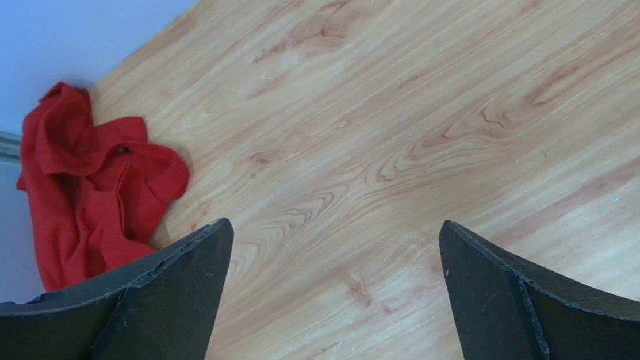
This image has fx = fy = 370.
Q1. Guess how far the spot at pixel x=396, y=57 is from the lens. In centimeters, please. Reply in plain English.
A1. The z-distance from the camera to the spot at pixel x=396, y=57 is 39 centimeters.

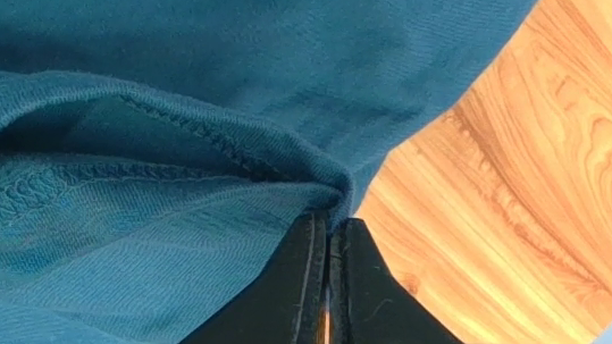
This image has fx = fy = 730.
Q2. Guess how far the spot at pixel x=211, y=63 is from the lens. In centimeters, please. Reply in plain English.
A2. The z-distance from the camera to the spot at pixel x=211, y=63 is 22 centimeters.

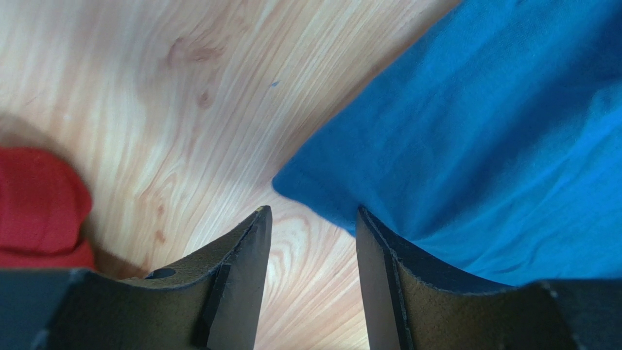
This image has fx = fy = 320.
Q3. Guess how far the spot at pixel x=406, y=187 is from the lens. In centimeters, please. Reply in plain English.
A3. The z-distance from the camera to the spot at pixel x=406, y=187 is 15 centimeters.

